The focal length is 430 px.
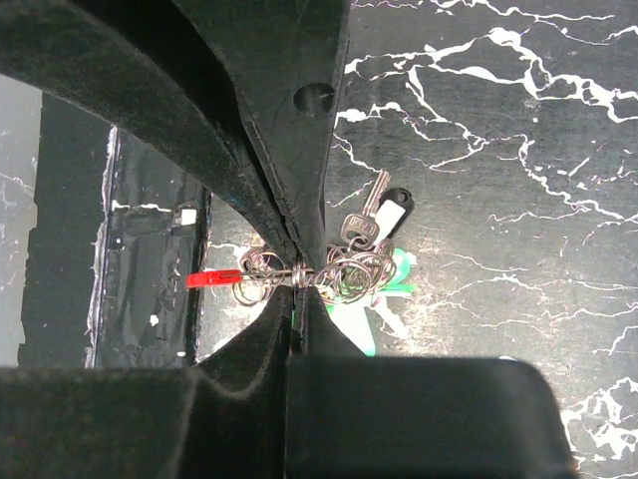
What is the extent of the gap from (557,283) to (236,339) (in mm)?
248

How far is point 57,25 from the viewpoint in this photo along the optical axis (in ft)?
0.166

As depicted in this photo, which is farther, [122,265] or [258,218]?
[122,265]

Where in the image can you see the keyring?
(269, 275)

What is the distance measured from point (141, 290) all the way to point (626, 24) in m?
0.365

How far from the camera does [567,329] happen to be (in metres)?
0.274

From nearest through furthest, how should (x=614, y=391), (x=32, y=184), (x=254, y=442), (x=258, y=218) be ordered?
(x=254, y=442) → (x=258, y=218) → (x=614, y=391) → (x=32, y=184)

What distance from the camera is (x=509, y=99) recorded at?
0.281m

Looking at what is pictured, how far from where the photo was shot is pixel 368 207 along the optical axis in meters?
0.284

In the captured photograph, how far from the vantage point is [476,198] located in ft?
0.919

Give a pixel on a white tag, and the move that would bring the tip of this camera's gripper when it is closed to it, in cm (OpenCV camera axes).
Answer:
(384, 215), offset (5.1, -3.5, 13.4)

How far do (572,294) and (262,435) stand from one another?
0.279 meters

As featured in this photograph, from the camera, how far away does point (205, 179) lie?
0.101m

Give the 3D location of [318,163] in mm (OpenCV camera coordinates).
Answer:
(0, -17, 98)

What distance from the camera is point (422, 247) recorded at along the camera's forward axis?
0.924ft

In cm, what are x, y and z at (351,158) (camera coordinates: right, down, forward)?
(2.1, -5.4, 28.7)

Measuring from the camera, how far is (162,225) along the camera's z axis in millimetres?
295

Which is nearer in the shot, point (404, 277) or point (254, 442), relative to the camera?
point (254, 442)

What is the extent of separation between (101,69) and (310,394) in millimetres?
55
